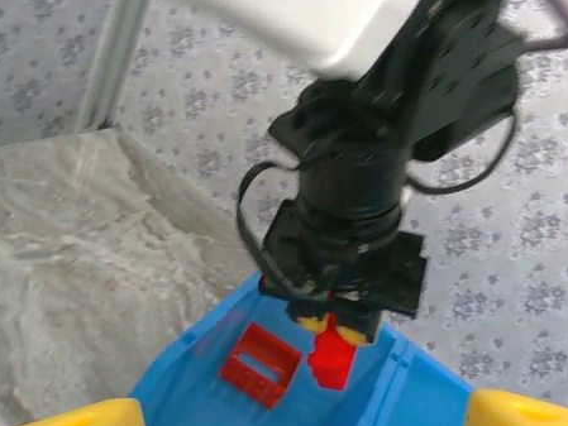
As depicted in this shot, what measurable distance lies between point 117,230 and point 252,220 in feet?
0.687

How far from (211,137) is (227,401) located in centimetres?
39.0

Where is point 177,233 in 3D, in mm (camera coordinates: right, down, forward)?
(-134, 26, 627)

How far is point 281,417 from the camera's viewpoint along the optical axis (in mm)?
465

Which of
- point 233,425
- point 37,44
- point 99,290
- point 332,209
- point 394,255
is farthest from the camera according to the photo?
point 37,44

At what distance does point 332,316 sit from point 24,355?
0.263 meters

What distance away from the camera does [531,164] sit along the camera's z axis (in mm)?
542

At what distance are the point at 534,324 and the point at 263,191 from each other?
0.392 metres

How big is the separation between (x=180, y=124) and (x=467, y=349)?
0.510 m

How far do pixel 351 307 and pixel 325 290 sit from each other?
2.1cm

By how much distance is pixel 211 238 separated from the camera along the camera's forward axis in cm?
64.9

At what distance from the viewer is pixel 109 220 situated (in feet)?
1.925

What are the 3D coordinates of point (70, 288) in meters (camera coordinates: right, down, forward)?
(-0.208, 0.074, 0.484)

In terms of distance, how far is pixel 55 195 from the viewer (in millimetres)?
580

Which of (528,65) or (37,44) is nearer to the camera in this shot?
(528,65)

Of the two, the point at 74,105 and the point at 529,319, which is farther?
the point at 74,105

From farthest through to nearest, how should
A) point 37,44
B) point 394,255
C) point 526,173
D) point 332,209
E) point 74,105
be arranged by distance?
point 74,105
point 37,44
point 526,173
point 394,255
point 332,209

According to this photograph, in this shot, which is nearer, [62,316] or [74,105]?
[62,316]

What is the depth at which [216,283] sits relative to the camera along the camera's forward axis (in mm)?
584

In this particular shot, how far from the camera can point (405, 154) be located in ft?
0.739

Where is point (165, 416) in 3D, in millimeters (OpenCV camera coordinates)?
(-100, 172, 413)

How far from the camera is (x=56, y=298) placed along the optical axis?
46.7 cm

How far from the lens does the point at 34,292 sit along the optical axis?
1.513 feet
